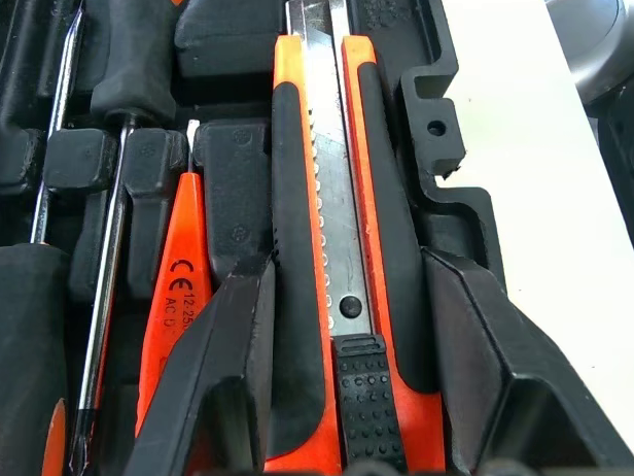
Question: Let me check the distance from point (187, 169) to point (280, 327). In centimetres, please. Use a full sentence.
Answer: The direct distance between point (187, 169) and point (280, 327) works out to 5.4 cm.

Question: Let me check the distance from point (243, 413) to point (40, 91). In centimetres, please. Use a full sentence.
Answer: The direct distance between point (243, 413) and point (40, 91) works out to 12.6 cm.

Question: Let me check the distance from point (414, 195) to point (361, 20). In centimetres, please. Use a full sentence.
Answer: The direct distance between point (414, 195) and point (361, 20) works out to 6.3 cm.

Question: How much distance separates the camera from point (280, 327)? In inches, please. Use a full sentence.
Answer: From the lens, point (280, 327) is about 3.8 in away.

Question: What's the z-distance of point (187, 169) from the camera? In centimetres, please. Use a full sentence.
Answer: In this image, the depth of point (187, 169) is roughly 11.8 cm.

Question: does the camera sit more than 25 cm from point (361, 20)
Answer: No

